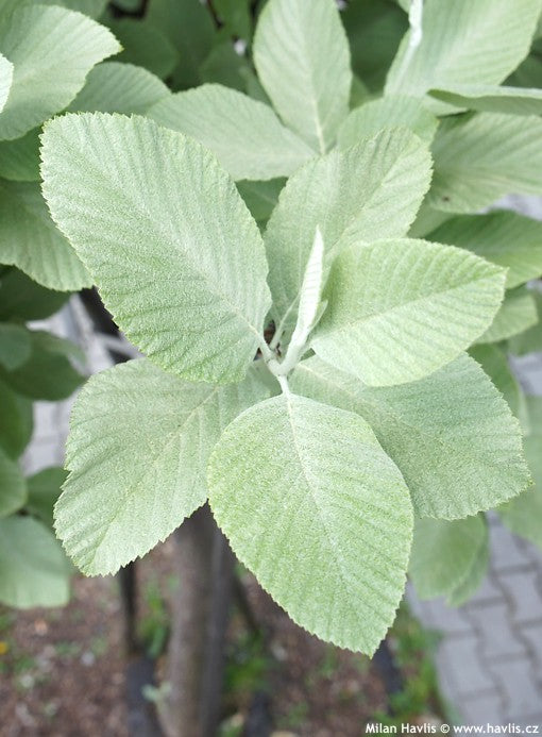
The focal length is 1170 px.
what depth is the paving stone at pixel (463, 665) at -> 2.83 meters
